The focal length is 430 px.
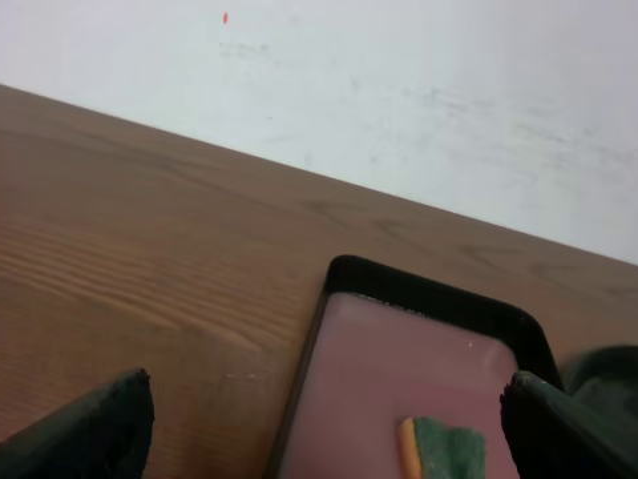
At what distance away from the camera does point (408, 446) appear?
25.4 centimetres

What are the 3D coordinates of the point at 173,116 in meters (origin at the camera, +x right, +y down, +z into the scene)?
(-0.202, -0.171, 0.603)

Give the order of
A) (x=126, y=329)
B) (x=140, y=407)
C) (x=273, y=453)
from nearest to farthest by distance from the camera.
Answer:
(x=140, y=407), (x=273, y=453), (x=126, y=329)

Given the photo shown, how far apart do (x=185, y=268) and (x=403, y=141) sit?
0.345 meters

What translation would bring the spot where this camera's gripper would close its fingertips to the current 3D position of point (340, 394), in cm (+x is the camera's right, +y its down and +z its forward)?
(1.4, 7.5, 20.7)

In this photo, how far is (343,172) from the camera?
0.614 metres

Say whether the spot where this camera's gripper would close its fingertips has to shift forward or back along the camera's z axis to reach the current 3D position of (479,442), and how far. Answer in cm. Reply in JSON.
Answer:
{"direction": "forward", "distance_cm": 16.4}

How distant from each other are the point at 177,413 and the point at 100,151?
1.235ft

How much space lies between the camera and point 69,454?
0.221 feet

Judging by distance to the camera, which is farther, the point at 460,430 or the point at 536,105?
the point at 536,105

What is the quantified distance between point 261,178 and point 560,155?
39.7cm

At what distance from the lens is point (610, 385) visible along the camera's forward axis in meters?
0.368

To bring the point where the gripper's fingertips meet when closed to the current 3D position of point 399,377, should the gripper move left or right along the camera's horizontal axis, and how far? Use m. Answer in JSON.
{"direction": "right", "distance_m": 0.060}

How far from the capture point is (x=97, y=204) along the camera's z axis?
427mm

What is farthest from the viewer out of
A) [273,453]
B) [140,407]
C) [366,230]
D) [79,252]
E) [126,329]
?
[366,230]

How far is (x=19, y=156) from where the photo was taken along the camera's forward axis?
0.468m

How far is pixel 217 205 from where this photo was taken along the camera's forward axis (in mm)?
480

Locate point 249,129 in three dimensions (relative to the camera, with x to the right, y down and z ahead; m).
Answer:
(-0.096, -0.152, 0.600)

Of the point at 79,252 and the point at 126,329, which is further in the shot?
the point at 79,252

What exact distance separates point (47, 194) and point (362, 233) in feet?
1.068

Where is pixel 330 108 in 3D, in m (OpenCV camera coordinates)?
(0.015, -0.173, 0.571)

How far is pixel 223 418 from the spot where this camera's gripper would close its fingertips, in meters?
0.199

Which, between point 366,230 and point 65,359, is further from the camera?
point 366,230

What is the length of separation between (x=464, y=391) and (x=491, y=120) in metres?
0.369

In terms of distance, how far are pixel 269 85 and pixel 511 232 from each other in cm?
39.2

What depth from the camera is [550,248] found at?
0.596m

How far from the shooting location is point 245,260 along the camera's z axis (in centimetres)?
40.9
